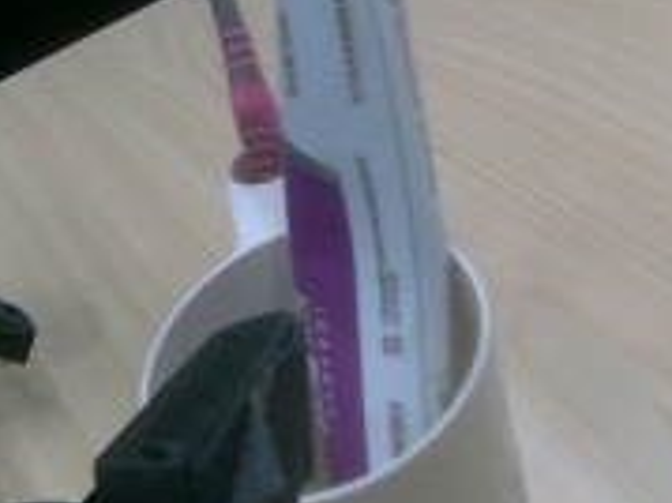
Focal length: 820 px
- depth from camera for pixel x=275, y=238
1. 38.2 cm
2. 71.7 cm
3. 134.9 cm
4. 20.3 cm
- 4.
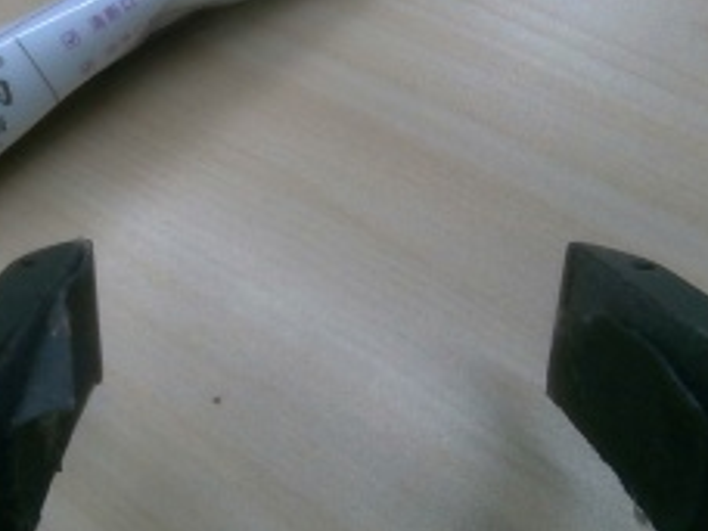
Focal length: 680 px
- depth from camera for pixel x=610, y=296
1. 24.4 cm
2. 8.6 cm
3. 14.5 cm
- 2.
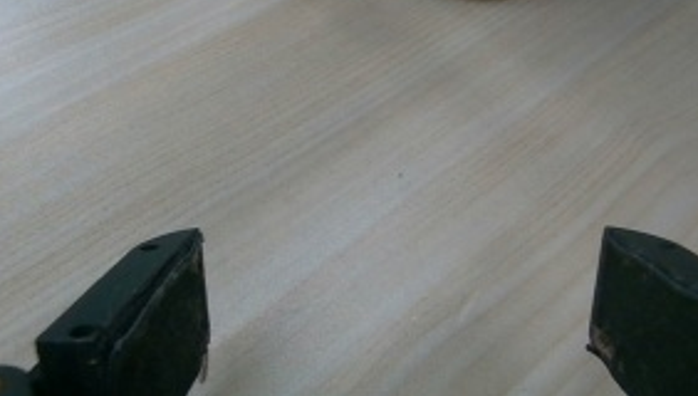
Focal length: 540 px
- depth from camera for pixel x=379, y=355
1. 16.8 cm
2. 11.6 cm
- 2.
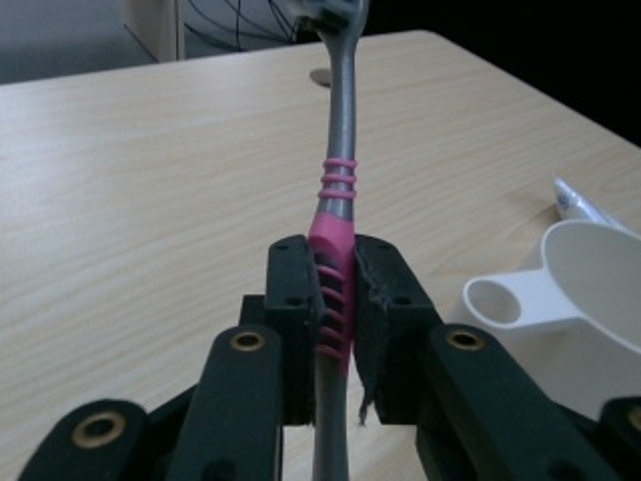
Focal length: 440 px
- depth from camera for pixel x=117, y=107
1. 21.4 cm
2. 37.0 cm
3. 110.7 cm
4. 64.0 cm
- 2.
